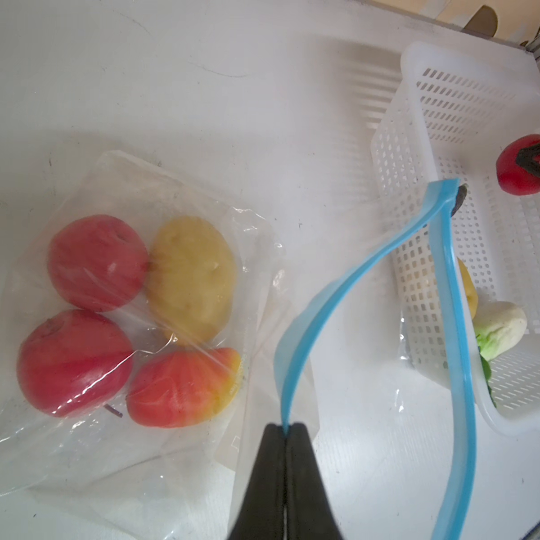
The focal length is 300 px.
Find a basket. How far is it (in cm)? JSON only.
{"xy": [462, 107], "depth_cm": 37.2}
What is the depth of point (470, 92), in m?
0.355
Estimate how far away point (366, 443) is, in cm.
30.1
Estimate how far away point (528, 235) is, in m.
0.408
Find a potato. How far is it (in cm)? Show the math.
Position in the image: (189, 287)
Edge pixels: (181, 345), (200, 217)
Size in the image = √((200 − 181)² + (345 − 217)²) = 129 px
Physical size ≈ 9.5 cm
Depth = focal length × physical size ÷ size in the image = 300 × 9.5 ÷ 129 = 22.1 cm
